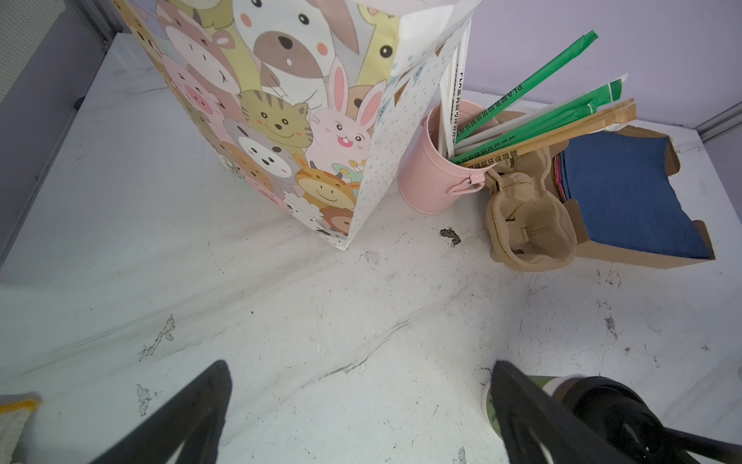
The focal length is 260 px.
Input: The gripper should point straight at the cartoon-animal gift bag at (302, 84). How far must it move in each in-plane direction in cm? Answer in JSON. Use signs: + is right and up.
Output: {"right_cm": -3.1, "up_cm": 8.9}
